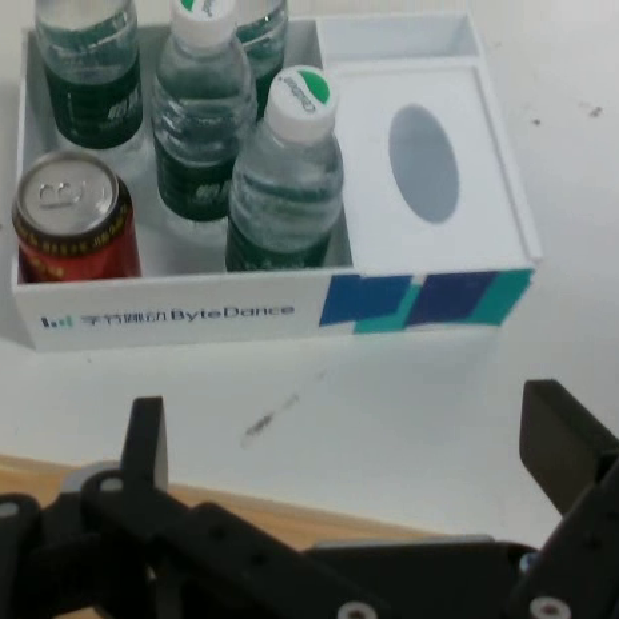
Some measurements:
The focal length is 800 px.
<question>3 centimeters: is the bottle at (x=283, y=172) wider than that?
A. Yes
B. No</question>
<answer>A</answer>
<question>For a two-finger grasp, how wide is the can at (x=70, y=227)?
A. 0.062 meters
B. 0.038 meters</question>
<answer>A</answer>
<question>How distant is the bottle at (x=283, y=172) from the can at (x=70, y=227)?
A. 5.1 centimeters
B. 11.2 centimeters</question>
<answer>B</answer>
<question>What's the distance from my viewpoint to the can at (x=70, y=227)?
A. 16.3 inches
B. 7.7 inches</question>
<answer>A</answer>
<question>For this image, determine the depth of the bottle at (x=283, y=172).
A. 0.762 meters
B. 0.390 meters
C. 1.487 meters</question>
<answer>B</answer>
